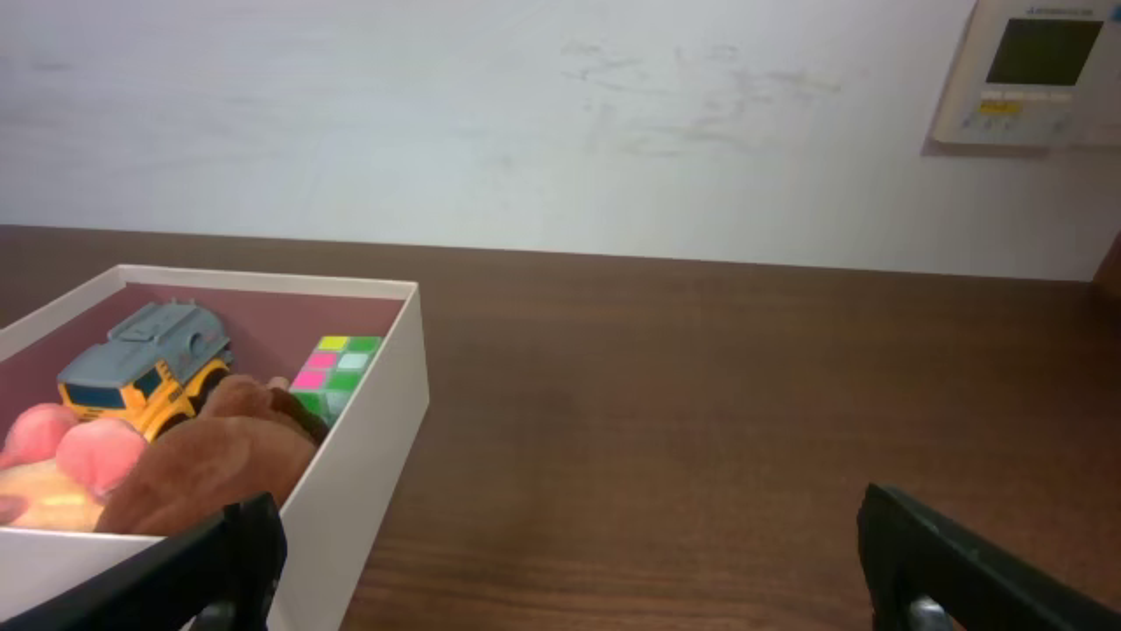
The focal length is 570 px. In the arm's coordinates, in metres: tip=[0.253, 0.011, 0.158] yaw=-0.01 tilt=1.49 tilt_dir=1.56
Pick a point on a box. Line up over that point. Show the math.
Box: at (277, 309)
Where the gripper would land: below the picture
Gap right in the picture ≈ -0.174 m
Gap up in the picture ≈ 0.247 m
Picture right, in the arm's axes = (cos(yaw), sin(yaw)) = (cos(-0.01), sin(-0.01)) = (1.000, -0.010)
Picture up, in the arm's axes = (-sin(yaw), cos(yaw)) = (0.010, 1.000)
Move = gap right × picture right + gap up × picture up = -0.174 × (1.000, -0.010) + 0.247 × (0.010, 1.000) = (-0.172, 0.249) m
Goal = tip + move = (0.253, 0.011) + (-0.172, 0.249) = (0.081, 0.260) m
Distance to move = √((-0.172)² + 0.249²) = 0.303 m
Lined up already (within 0.02 m)? 0.303 ≥ 0.02, so no
